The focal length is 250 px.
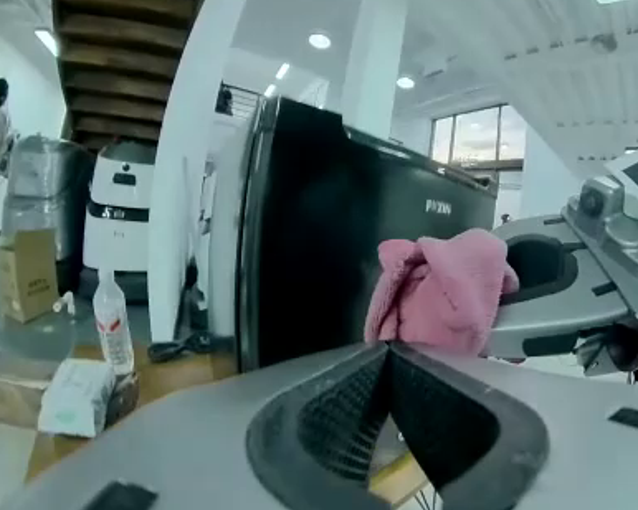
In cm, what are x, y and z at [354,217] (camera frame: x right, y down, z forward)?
(3.4, -3.7, 24.1)

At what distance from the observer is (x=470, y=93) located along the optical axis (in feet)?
17.06

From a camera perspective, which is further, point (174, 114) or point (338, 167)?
point (174, 114)

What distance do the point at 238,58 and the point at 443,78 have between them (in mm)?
5533

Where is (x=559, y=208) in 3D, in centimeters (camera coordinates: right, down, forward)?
(514.4, -87.5, 375.3)

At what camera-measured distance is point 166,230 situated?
1188mm

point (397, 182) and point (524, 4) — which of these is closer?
point (397, 182)

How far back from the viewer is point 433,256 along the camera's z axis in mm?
105

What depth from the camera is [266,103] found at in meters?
0.19

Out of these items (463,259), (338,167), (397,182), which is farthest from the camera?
(397,182)

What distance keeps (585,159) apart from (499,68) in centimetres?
405.5

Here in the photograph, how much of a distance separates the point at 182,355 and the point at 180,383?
0.327 feet

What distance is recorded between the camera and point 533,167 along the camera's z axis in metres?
4.17

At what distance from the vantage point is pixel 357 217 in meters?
0.24

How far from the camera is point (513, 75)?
5.425 ft

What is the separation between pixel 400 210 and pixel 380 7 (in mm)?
1588

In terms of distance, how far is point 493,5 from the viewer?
105.2 centimetres

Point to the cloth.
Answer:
[440, 289]

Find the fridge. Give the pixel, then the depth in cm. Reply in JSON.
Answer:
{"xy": [323, 240], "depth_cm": 23.3}
